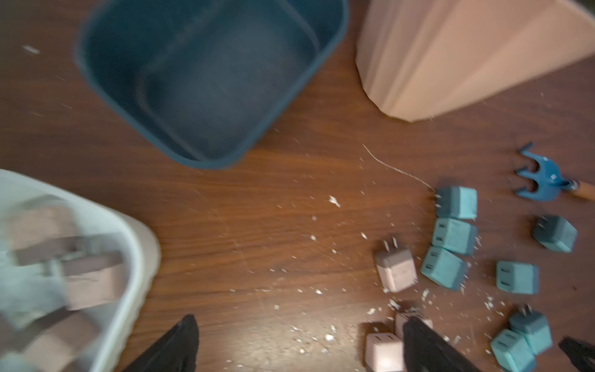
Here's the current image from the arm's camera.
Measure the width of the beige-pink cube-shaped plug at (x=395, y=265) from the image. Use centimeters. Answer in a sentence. It measures about 5 cm.
